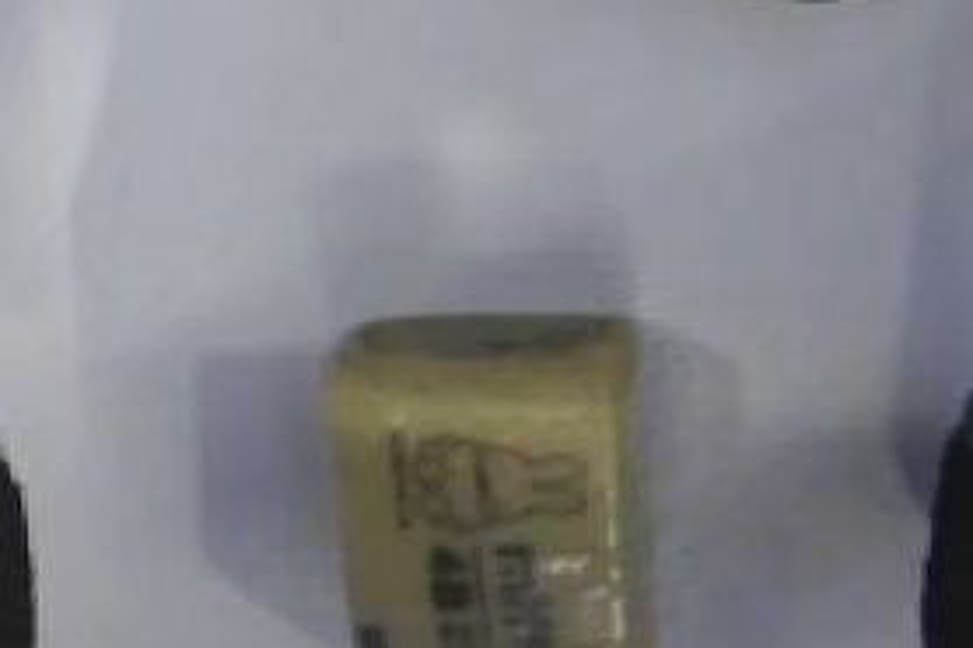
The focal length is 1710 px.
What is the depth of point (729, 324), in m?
0.125
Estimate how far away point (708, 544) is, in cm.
13.2
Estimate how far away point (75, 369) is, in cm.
13.6
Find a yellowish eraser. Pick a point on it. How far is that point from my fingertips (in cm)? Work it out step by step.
Where the fingertips would meet: pixel (465, 446), depth: about 12.1 cm
Yellowish eraser: pixel (488, 488), depth: about 11.9 cm
Forward = object depth - fingertip depth = 11.9 - 12.1 = -0.2 cm
Right of the fingertips: about 0.2 cm
Down from the fingertips: about 0.3 cm
Total distance = sqrt(forward^2 + right^2 + down^2) = sqrt((-0.2)^2 + 0.2^2 + 0.3^2) = 0.4 cm
